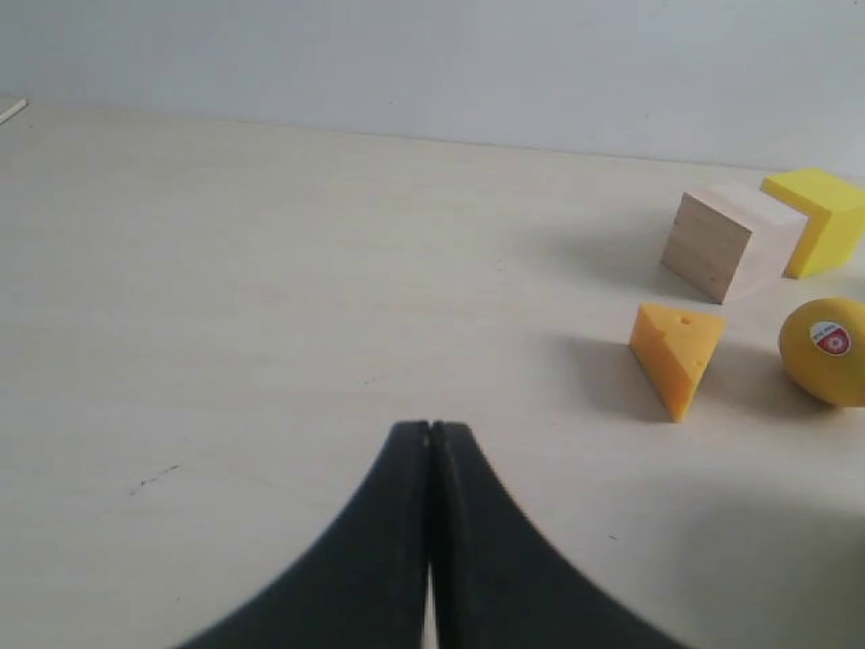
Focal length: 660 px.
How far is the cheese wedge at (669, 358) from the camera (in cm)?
39.2
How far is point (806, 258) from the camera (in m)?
0.494
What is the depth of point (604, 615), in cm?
6.4
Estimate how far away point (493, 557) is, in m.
0.075
